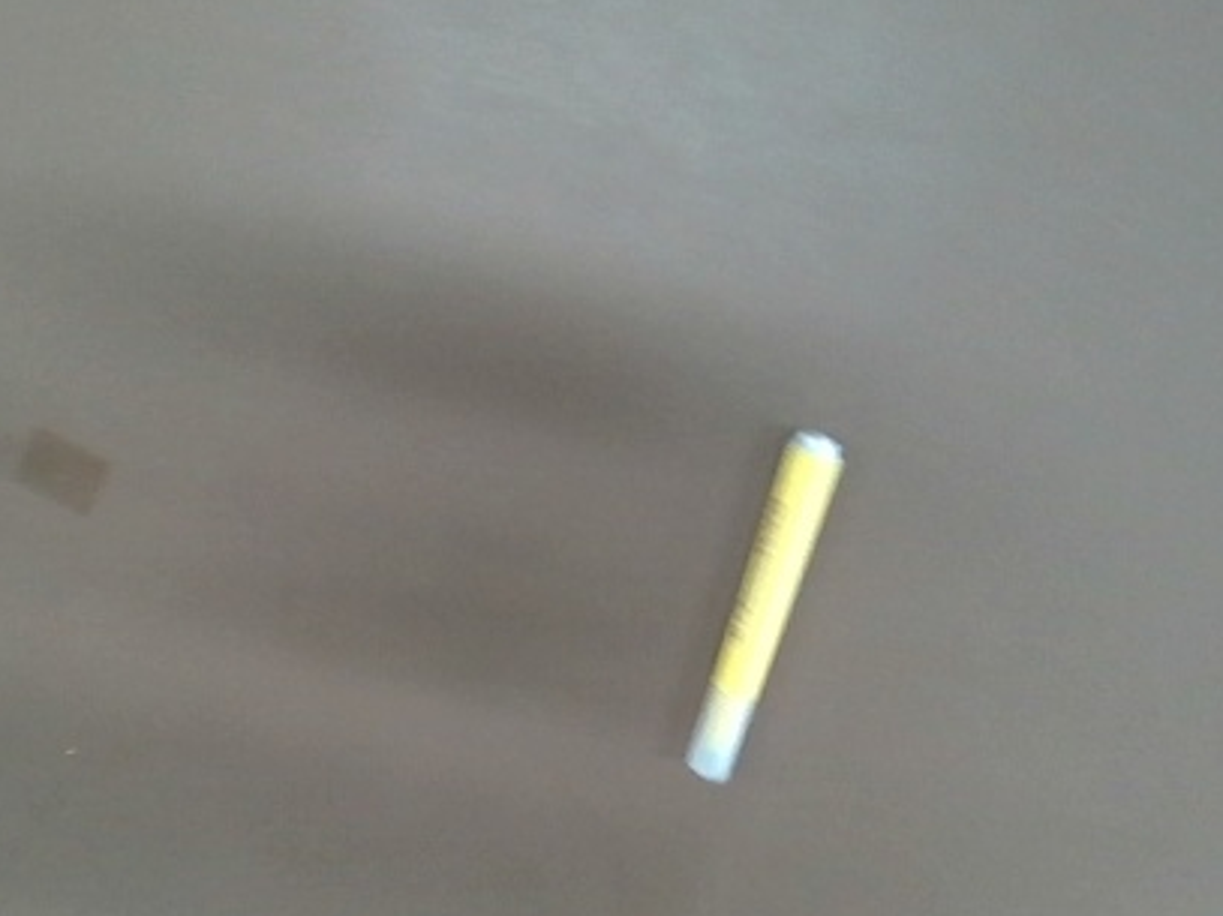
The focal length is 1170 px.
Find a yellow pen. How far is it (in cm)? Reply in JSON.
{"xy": [809, 461], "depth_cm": 39.7}
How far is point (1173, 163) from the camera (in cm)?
36.4
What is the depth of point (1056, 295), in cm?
38.1
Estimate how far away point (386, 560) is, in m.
0.428
